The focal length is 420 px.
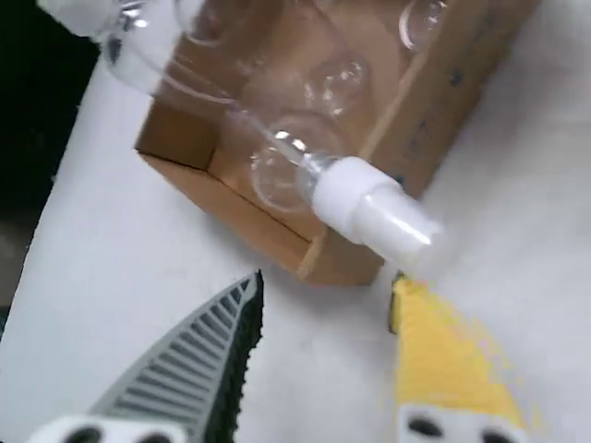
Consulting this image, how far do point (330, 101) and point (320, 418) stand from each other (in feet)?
0.50

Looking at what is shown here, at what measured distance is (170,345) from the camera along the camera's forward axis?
0.09m

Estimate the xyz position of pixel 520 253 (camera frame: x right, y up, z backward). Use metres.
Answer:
(0.085, -0.013, -0.155)

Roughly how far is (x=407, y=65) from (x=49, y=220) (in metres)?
0.33

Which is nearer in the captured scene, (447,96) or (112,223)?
(447,96)

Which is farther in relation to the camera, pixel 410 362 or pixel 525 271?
pixel 525 271

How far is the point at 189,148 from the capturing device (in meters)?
0.24

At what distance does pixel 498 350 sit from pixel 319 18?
0.598 feet

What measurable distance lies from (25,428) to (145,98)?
0.928 feet

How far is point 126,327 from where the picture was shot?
282 mm

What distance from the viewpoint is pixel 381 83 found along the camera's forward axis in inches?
7.82

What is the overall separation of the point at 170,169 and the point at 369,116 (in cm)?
10.7

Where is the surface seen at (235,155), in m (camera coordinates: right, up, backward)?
(-0.031, 0.036, -0.246)

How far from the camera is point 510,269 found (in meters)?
0.16

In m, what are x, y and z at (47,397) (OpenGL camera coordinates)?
(-0.188, -0.141, -0.328)

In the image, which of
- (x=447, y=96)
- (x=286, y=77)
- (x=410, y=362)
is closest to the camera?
(x=410, y=362)

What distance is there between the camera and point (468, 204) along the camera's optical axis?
0.552ft

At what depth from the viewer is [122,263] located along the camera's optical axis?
0.977 feet

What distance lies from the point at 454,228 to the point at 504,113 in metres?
0.05

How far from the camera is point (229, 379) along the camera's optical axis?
0.09 metres

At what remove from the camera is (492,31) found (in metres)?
0.15

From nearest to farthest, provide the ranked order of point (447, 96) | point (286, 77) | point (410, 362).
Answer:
1. point (410, 362)
2. point (447, 96)
3. point (286, 77)
